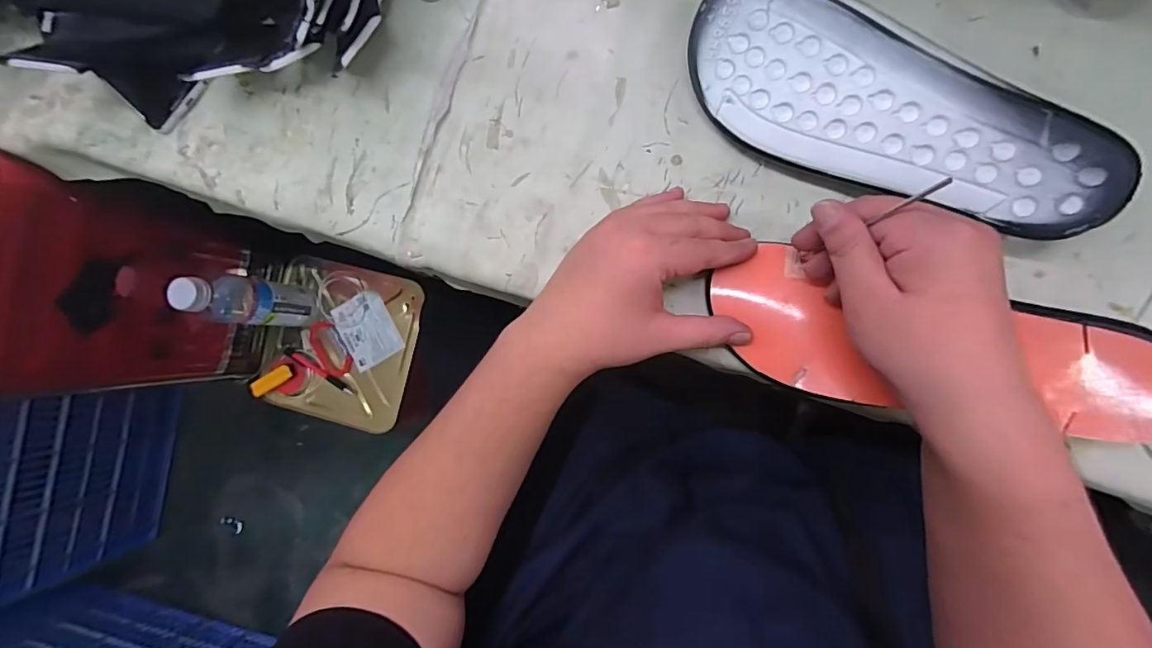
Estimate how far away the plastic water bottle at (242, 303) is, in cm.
67.1
